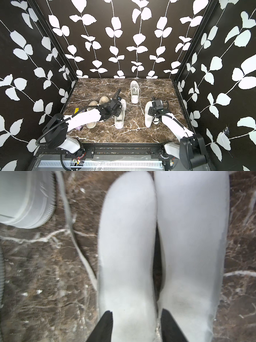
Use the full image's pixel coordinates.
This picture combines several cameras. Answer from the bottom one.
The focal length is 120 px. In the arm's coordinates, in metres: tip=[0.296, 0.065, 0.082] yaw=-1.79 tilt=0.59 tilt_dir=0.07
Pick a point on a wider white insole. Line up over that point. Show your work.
Wider white insole: pixel (191, 218)
Where the gripper would land: (143, 296)
Error right in the picture ≈ 0.053 m
Error up in the picture ≈ 0.083 m
Picture right, in the arm's axes = (cos(yaw), sin(yaw)) = (cos(-1.79), sin(-1.79)) = (-0.217, -0.976)
Picture up, in the arm's axes = (-sin(yaw), cos(yaw)) = (0.976, -0.217)
Move = error right · picture right + error up · picture up = 0.053 · (-0.217, -0.976) + 0.083 · (0.976, -0.217) = (0.070, -0.070) m
Goal = tip + move = (0.296, 0.065) + (0.070, -0.070) = (0.366, -0.005) m
Length of the move = √(0.070² + (-0.070)²) = 0.099 m
Lined up before the move (within 0.02 m)? 0.099 ≥ 0.02, so no
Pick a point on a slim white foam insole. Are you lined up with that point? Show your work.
Slim white foam insole: pixel (127, 232)
Where the gripper would land: (143, 296)
Error right in the picture ≈ -0.020 m
Error up in the picture ≈ 0.073 m
Picture right, in the arm's axes = (cos(yaw), sin(yaw)) = (cos(-1.79), sin(-1.79)) = (-0.217, -0.976)
Picture up, in the arm's axes = (-sin(yaw), cos(yaw)) = (0.976, -0.217)
Move = error right · picture right + error up · picture up = -0.020 · (-0.217, -0.976) + 0.073 · (0.976, -0.217) = (0.076, 0.004) m
Goal = tip + move = (0.296, 0.065) + (0.076, 0.004) = (0.372, 0.069) m
Length of the move = √(0.076² + 0.004²) = 0.076 m
Lined up (within 0.02 m)? 0.076 ≥ 0.02, so no
